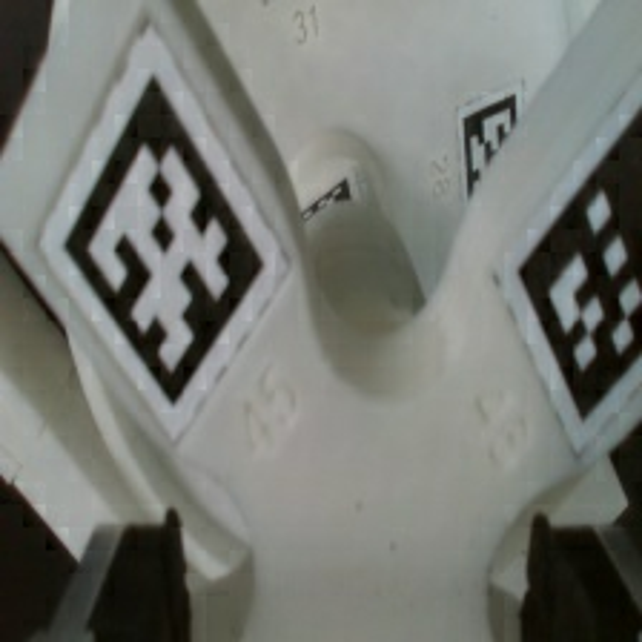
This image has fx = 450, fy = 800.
Depth of the spot at pixel (425, 262) from the viewer? 18.4 cm
Tell me whether the spot at pixel (141, 388) is closer to the camera than the spot at pixel (465, 101). Yes
Estimate the camera's range to the spot at pixel (445, 239). 18.3 cm
Quick one: depth of the spot at pixel (319, 84)? 16.5 cm
Not the pixel distance, the real one: how far is the spot at pixel (319, 84) from the spot at pixel (141, 388)? 11.4 cm
Can you tell how far the spot at pixel (339, 67) is from the camera? 16.4 cm
